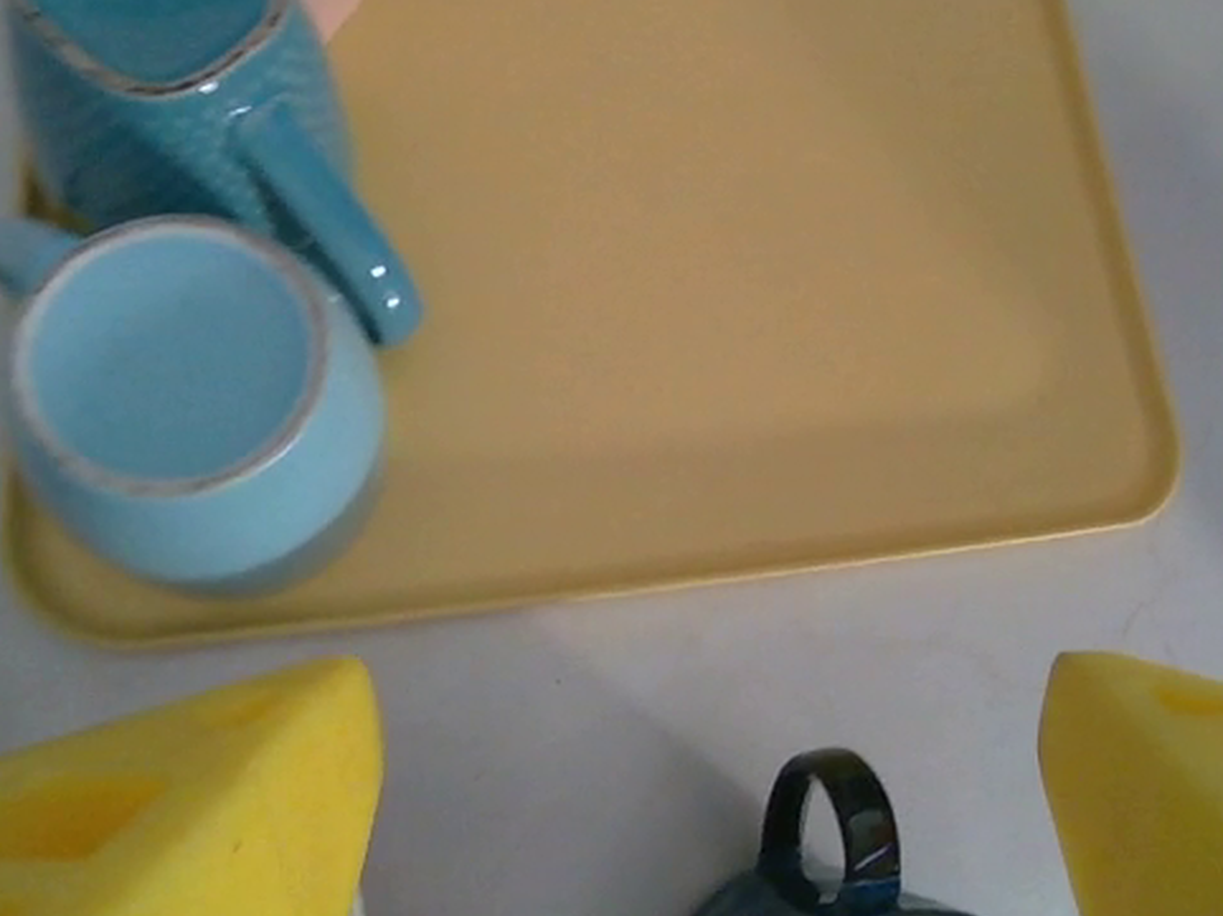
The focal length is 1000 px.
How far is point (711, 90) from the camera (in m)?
0.369
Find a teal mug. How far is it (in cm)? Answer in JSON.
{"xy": [194, 386], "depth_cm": 19.1}
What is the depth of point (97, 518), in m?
0.188
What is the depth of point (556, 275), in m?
0.330
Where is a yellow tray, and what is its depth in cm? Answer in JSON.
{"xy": [734, 158], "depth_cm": 36.3}
